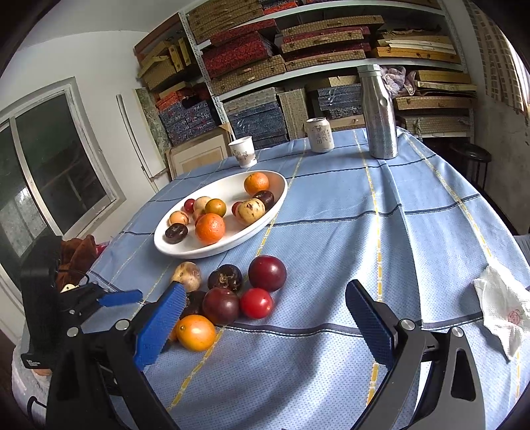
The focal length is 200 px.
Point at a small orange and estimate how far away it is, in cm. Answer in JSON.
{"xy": [256, 181], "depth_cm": 36.1}
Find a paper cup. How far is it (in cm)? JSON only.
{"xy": [241, 147], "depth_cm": 54.6}
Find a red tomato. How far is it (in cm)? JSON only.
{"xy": [256, 303], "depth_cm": 17.6}
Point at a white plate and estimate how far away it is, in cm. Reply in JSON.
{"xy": [229, 189], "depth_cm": 44.3}
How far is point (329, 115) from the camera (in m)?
1.15
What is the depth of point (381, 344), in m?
0.06
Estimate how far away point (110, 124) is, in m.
1.06
